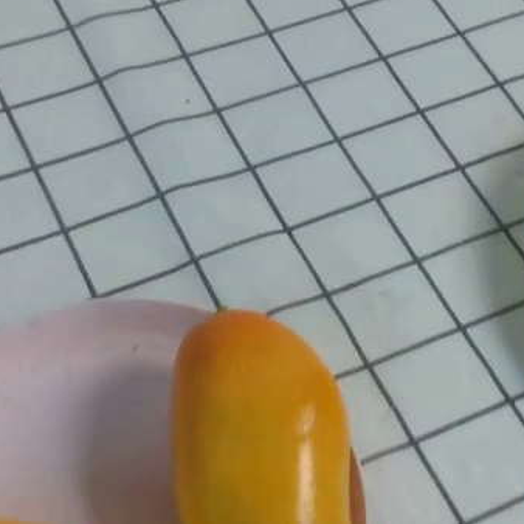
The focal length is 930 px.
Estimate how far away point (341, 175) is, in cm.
45.2
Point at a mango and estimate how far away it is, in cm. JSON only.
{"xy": [261, 430], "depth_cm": 32.2}
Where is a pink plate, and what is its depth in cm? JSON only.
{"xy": [41, 428], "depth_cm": 37.9}
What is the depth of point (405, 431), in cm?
39.0
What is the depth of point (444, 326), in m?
0.414
